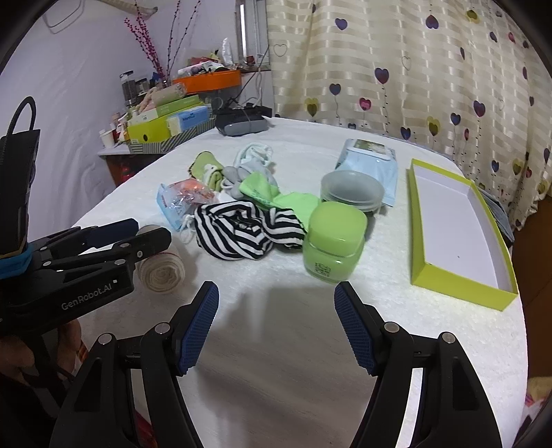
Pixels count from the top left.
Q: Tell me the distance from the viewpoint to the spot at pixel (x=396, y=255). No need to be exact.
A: Roughly 21cm.
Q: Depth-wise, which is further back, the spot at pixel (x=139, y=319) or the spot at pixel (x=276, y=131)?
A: I'd go with the spot at pixel (x=276, y=131).
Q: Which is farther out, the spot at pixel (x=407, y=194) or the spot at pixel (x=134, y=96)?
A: I'd go with the spot at pixel (x=134, y=96).
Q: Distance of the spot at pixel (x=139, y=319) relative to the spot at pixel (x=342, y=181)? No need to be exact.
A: About 26cm.
